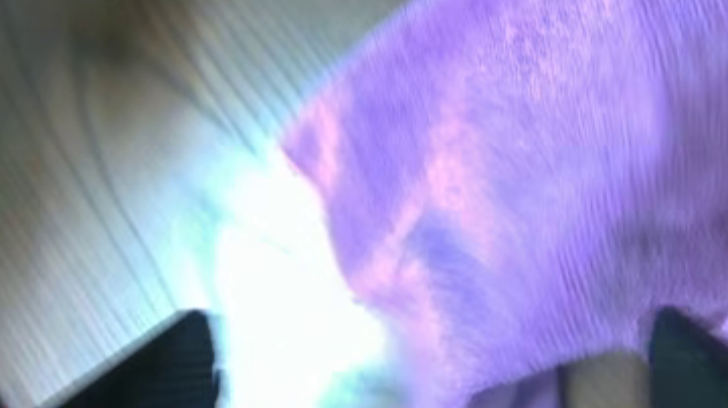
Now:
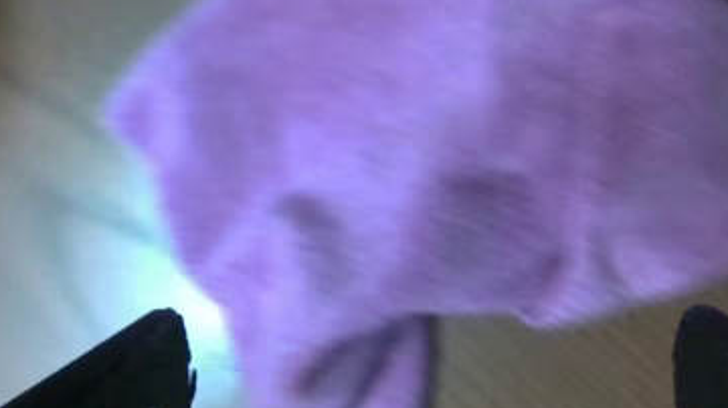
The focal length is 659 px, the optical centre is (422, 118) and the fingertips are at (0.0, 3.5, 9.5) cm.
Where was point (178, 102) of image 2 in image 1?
[343, 134]
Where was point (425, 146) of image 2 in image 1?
[586, 193]
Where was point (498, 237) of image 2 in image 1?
[657, 292]
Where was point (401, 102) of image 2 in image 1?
[563, 146]
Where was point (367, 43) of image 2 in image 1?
[528, 85]
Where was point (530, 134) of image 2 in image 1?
[698, 188]
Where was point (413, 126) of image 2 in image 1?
[574, 171]
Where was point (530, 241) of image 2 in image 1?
[693, 300]
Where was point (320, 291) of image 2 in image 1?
[461, 335]
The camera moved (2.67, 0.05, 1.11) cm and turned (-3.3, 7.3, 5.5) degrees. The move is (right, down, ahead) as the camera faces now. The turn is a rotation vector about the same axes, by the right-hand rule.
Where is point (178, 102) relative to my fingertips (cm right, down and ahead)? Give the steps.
Match in image 1: (343, 134)
Lens distortion: small
With the camera's turn undone = (343, 134) rotated by (3.3, -7.3, -5.5) degrees = (256, 108)
Parallax in x = 256 − 178 = 78 px
Pixels from centre = 256 − 422 = -166 px
Depth = (focal length × move right − pixels from centre × move ahead) / parallax = (659 × 2.67 − (-166) × 1.11) / 78 = (1759.53 − (-184.26)) / 78 = 1943.79 / 78 = 24.9 cm
Right of the camera = (x − centre x) × depth / focal length = (178 − 422) × 24.9 / 659 = -9.2 cm
Down from the camera = (y − centre y) × depth / focal length = (102 − 118) × 24.9 / 659 = -0.6 cm
From the fingertips = (right, down, depth) − fingertips = (-9.2, -0.6, 24.9) − (0.0, 3.5, 9.5) = (-9.2, -4.1, 15.4) cm
If I closed now, would that point be between the fingertips? no
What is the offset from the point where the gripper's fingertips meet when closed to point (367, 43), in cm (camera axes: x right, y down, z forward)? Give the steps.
Match in image 1: (528, 85)
Lens distortion: small
With the camera's turn undone = (528, 85) rotated by (3.3, -7.3, -5.5) degrees = (438, 41)
Parallax in x = 438 − 367 = 71 px
Pixels from centre = 438 − 422 = 16 px
Depth = (focal length × move right − pixels from centre × move ahead) / parallax = (659 × 2.67 − 16 × 1.11) / 71 = (1759.53 − 17.76) / 71 = 1741.77 / 71 = 24.5 cm
Right of the camera = (x − centre x) × depth / focal length = (367 − 422) × 24.5 / 659 = -2.0 cm
Down from the camera = (y − centre y) × depth / focal length = (43 − 118) × 24.5 / 659 = -2.8 cm
From the fingertips = (right, down, depth) − fingertips = (-2.0, -2.8, 24.5) − (0.0, 3.5, 9.5) = (-2.0, -6.3, 15.0) cm
If I closed now, would that point be between the fingertips? no
